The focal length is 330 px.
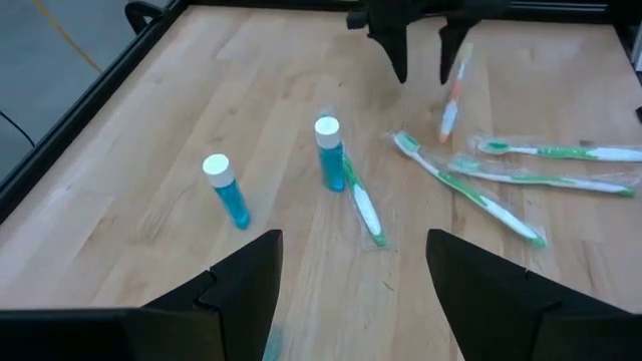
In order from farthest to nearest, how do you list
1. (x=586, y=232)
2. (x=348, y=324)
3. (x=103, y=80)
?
(x=103, y=80) → (x=586, y=232) → (x=348, y=324)

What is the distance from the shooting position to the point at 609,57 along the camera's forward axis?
450 millimetres

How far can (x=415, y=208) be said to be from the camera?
0.34 metres

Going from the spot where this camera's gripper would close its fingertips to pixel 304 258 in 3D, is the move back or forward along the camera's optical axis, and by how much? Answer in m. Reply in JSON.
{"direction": "forward", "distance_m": 0.208}

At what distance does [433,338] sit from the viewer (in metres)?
0.27

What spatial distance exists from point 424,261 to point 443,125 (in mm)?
179

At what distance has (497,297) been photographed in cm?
7.0

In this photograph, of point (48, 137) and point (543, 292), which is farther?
point (48, 137)

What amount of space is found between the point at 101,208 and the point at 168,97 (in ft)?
0.60

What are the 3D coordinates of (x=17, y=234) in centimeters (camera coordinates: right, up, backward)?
(-33.7, -5.5, -35.4)

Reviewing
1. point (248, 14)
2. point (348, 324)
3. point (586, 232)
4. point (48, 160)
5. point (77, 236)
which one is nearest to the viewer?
point (348, 324)

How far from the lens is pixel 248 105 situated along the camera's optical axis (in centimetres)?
44.6

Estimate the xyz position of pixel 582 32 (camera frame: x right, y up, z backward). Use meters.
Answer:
(0.391, 0.229, -0.486)

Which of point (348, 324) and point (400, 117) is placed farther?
point (400, 117)

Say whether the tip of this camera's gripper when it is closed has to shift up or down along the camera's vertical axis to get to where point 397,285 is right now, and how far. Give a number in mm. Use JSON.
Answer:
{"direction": "down", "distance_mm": 73}

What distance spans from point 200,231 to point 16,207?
0.23 metres

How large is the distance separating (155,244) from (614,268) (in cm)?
44.0

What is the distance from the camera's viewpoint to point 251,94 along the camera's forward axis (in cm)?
45.7

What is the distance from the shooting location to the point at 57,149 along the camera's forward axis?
0.41 m

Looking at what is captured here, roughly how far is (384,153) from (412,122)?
6.2 cm

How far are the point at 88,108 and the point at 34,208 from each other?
0.501ft

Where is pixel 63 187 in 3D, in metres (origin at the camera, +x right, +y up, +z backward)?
(-0.313, -0.004, -0.387)

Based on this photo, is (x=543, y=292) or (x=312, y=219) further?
(x=312, y=219)

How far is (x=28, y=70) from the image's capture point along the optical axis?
1.99 m

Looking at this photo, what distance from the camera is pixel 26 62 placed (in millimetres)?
2044

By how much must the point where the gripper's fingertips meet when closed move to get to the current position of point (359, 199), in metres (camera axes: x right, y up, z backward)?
(0.028, 0.003, -0.235)

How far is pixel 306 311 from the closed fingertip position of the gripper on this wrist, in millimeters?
205
